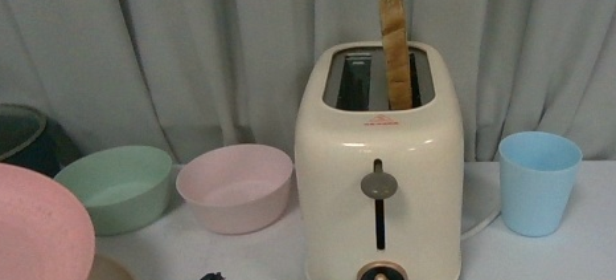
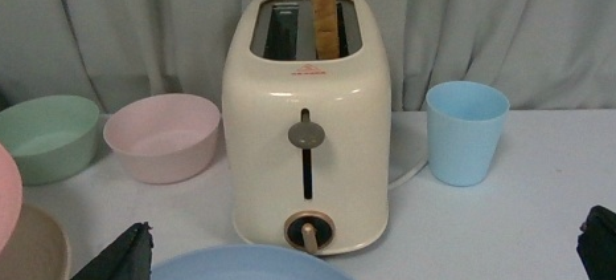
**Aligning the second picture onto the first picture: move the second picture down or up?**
down

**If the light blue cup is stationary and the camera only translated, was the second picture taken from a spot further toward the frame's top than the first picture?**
no

